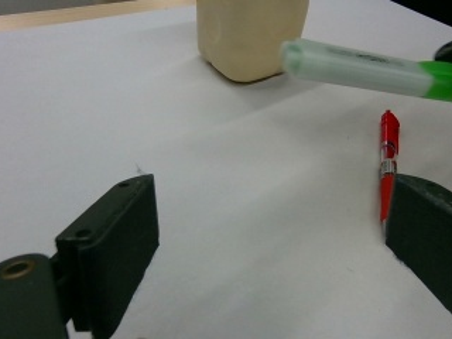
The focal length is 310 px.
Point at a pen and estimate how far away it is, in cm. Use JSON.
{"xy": [389, 123], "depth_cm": 27.0}
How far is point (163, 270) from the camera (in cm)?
16.6
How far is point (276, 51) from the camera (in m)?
0.287
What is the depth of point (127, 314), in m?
0.148
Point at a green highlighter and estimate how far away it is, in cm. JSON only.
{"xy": [318, 61], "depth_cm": 15.2}
